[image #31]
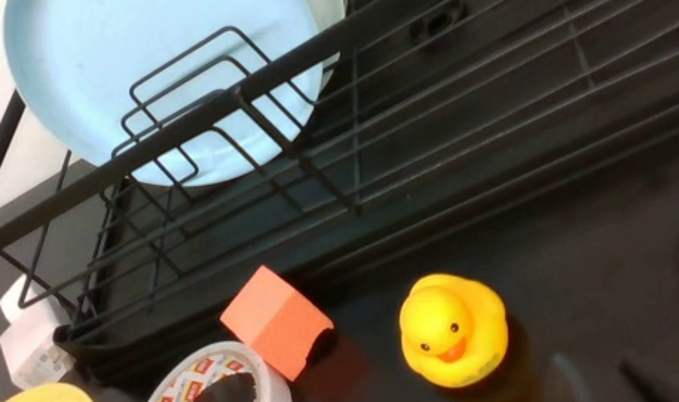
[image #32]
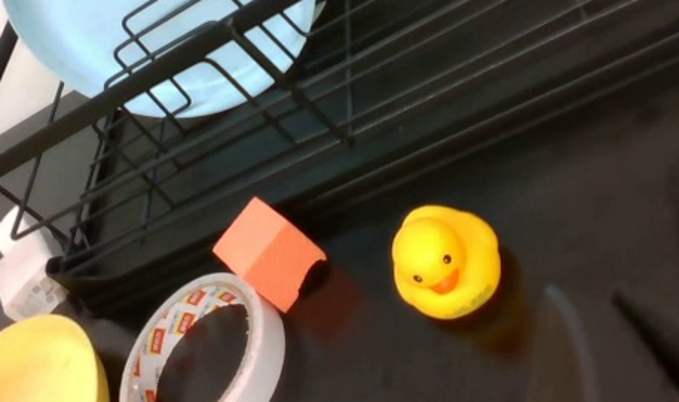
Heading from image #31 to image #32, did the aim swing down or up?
Down

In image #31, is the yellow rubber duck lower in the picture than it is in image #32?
Yes

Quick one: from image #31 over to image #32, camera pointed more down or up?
Down

